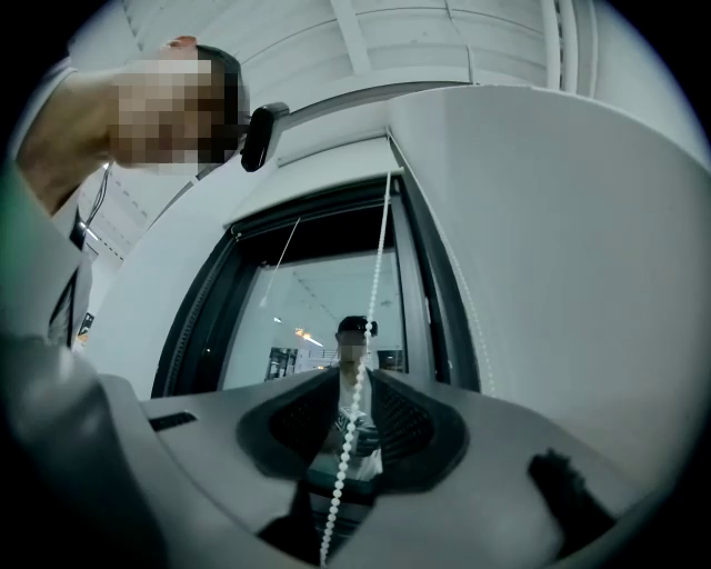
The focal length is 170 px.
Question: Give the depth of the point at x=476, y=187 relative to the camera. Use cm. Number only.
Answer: 13.0

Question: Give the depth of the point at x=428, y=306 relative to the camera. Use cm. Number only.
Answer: 26.5

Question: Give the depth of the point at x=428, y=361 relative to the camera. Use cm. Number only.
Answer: 21.3

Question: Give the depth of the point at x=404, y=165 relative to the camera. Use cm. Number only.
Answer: 47.6

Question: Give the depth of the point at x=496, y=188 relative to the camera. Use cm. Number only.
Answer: 9.9

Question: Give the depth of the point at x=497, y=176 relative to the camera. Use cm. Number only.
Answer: 9.3

